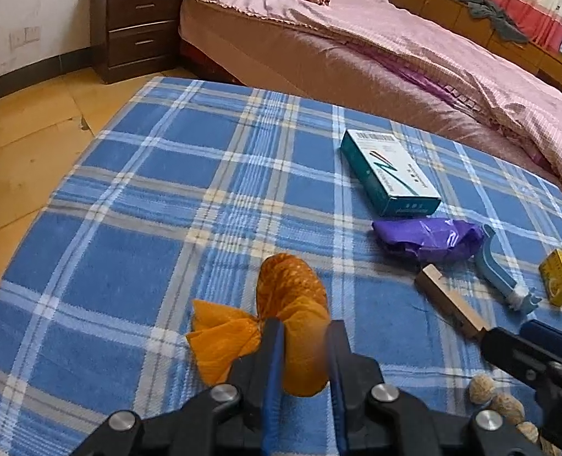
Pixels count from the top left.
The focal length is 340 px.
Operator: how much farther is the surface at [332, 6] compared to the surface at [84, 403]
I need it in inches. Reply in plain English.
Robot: About 47.9in further away.
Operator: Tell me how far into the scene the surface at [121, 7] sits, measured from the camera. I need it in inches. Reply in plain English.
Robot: Around 46.5in.
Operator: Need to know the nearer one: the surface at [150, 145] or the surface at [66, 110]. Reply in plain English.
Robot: Closer: the surface at [150, 145]
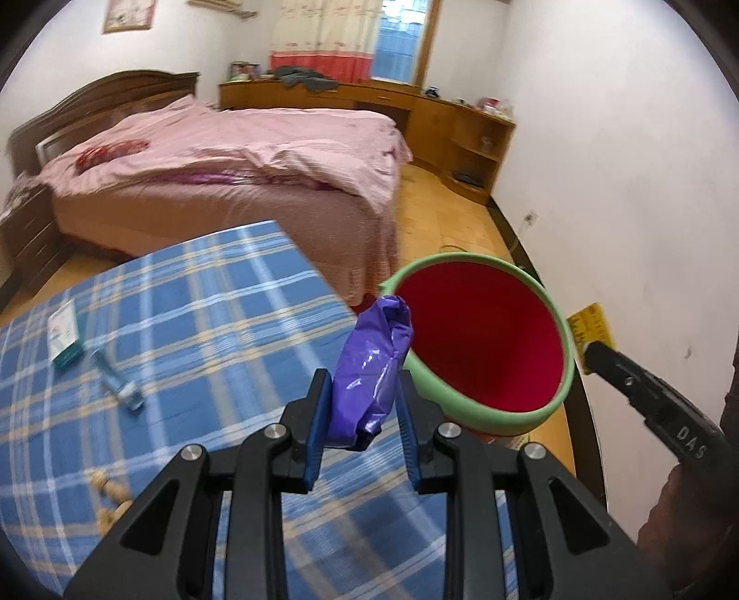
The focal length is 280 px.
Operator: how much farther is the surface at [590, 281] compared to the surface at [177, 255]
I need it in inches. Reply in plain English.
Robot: About 22.9in further away.
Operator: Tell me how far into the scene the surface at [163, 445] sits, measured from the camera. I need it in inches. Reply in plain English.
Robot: Around 6.3in.
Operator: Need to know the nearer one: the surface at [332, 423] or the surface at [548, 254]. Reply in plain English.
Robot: Closer: the surface at [332, 423]
